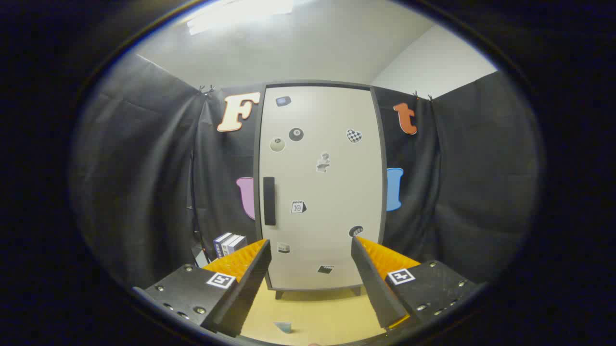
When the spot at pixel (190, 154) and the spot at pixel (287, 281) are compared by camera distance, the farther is the spot at pixel (190, 154).
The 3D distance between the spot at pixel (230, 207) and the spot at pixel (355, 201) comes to 76.5 centimeters.
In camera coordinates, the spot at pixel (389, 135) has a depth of 92.2 centimeters.
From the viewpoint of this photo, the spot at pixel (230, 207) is 85.8 centimeters away.
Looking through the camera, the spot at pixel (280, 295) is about 48.4 centimeters away.
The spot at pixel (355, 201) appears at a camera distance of 42.7 centimeters.
